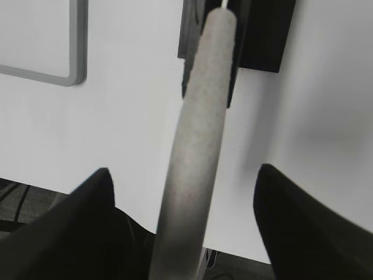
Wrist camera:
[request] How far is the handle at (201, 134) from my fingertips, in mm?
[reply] 37 mm
